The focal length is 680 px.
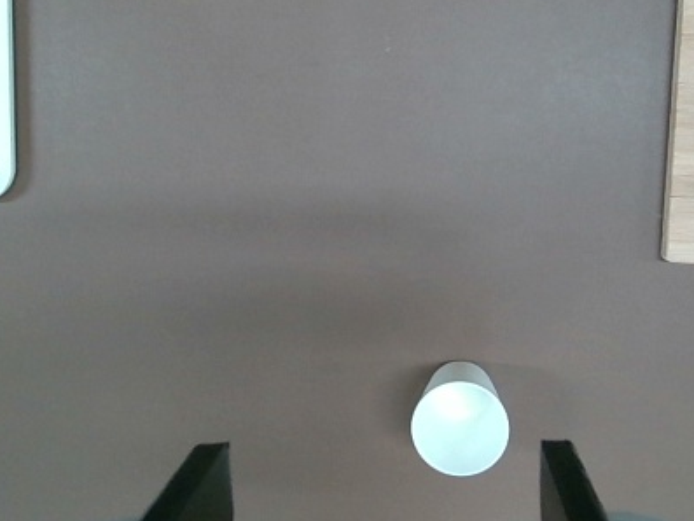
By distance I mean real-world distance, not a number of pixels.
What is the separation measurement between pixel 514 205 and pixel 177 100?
307 mm

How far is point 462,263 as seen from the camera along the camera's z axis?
22.96 inches

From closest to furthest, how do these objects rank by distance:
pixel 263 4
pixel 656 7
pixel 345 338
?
pixel 656 7
pixel 263 4
pixel 345 338

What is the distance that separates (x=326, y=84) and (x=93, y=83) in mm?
207

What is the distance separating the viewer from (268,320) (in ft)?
2.050

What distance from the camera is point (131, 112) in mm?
613

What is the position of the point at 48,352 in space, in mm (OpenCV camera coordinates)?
(-276, 84, 670)

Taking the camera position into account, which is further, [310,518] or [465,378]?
[310,518]

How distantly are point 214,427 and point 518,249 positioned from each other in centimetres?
32.5

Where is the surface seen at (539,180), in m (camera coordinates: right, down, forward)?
(0.163, -0.067, 0.558)

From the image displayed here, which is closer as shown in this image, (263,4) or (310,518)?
(263,4)

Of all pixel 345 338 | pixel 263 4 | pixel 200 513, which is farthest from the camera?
pixel 345 338

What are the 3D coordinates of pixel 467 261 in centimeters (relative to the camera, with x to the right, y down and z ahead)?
(10.5, 0.1, 58.2)

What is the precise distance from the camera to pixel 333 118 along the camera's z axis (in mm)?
581

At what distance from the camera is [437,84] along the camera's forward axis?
1.834ft

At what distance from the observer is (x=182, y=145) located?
0.610 m

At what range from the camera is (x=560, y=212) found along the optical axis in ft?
1.836

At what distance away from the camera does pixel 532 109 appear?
1.799 ft

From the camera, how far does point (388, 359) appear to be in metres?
0.611

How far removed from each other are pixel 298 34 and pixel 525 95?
0.200 meters

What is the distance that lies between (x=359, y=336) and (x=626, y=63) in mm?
328

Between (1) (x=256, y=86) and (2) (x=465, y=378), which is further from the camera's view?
(1) (x=256, y=86)

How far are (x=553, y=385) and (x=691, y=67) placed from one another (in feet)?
0.966
